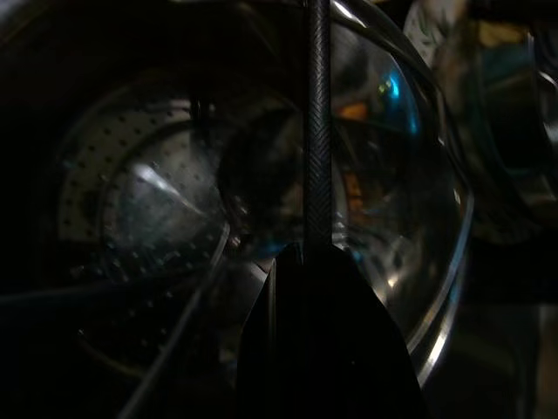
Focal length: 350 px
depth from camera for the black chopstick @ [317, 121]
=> roughly 3.6 in
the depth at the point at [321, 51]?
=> roughly 3.7 in
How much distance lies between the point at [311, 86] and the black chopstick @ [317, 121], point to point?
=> roughly 0.4 in
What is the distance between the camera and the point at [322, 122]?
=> roughly 3.6 in
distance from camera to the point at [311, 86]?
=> roughly 3.6 in
